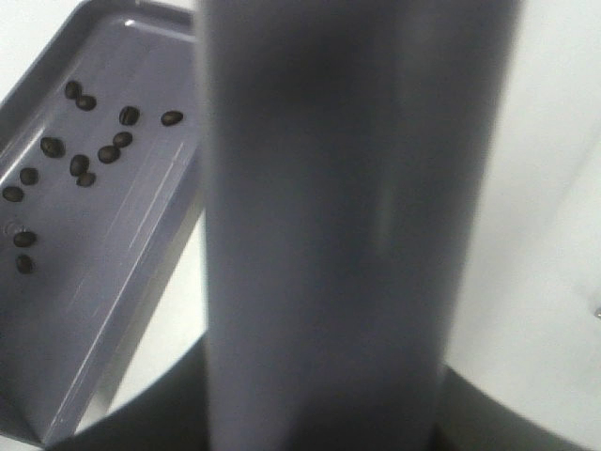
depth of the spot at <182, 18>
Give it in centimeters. Around 26.8 centimeters.
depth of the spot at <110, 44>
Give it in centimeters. Around 27.3 centimeters.
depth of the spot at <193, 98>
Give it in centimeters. Around 26.1 centimeters.
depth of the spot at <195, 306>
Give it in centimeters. Around 24.9 centimeters.
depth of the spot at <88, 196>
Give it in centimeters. Around 25.9 centimeters.
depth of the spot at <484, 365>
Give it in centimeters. Around 24.0 centimeters.
